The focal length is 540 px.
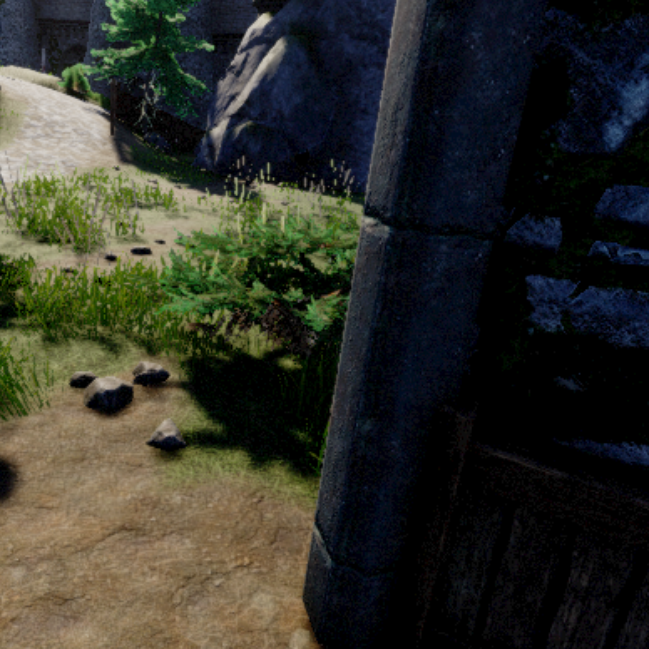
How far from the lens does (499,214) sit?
5.75 feet

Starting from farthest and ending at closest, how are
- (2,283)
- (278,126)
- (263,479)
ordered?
(278,126)
(2,283)
(263,479)

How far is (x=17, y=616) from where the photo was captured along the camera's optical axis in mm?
2249

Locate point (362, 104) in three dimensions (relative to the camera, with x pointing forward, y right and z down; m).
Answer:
(21.11, 1.51, -8.94)

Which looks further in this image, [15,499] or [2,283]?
[2,283]

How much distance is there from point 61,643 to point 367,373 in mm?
1612

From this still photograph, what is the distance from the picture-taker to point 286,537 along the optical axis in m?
2.89

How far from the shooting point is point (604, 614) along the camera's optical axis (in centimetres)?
194

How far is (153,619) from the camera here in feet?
7.63

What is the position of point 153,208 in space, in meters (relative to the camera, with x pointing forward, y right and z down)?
(11.99, -3.91, -2.68)

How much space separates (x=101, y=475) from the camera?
10.3 ft

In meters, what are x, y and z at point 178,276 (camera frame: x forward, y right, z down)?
(4.71, -1.30, -0.43)

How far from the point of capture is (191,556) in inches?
105

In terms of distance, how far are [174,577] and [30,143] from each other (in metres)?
18.5

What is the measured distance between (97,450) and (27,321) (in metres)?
2.33

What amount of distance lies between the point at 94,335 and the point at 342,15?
70.9 feet

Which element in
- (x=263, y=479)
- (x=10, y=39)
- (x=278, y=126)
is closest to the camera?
(x=263, y=479)

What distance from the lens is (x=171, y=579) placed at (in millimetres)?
2531

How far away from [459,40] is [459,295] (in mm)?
790

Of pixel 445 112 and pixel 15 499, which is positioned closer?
pixel 445 112

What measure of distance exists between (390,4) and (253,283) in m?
21.6

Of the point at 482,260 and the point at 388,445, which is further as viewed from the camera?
the point at 388,445

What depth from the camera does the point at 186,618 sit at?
2358mm
